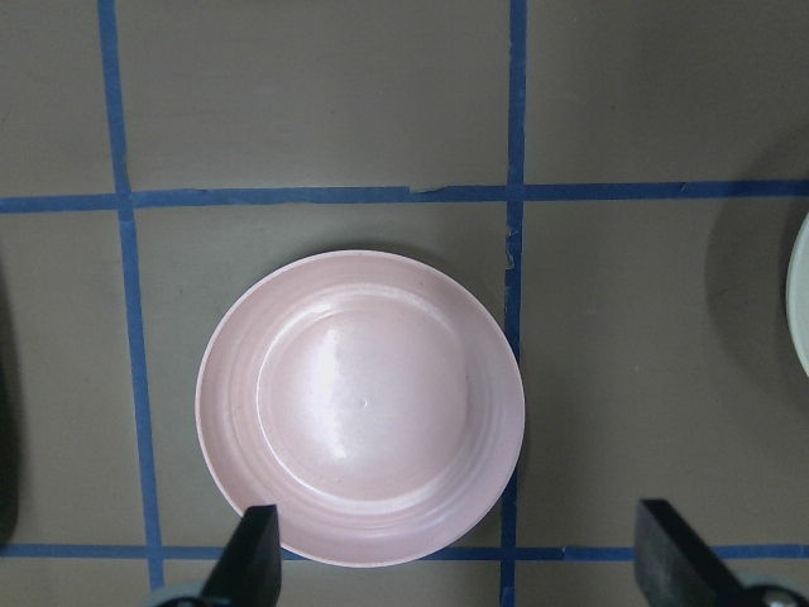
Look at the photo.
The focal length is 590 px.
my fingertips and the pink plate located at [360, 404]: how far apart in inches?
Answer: About 9.0 inches from the pink plate located at [360, 404].
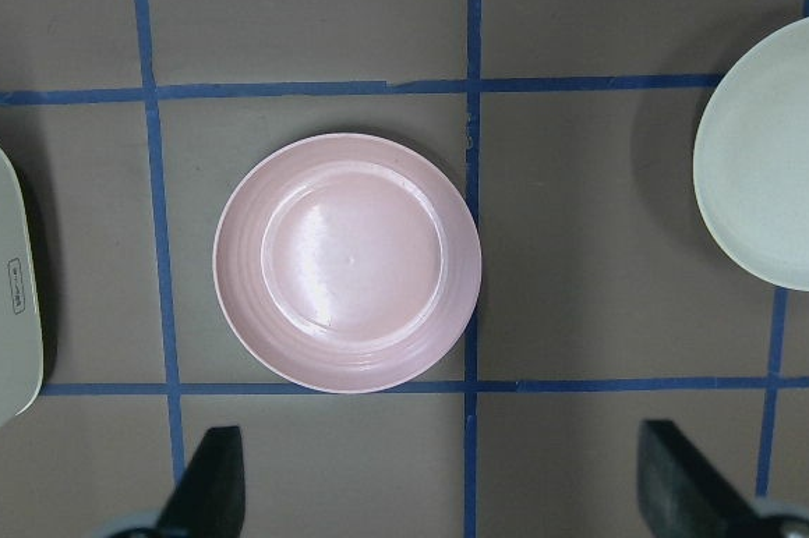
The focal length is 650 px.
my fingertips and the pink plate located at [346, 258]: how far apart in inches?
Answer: About 13.8 inches from the pink plate located at [346, 258].
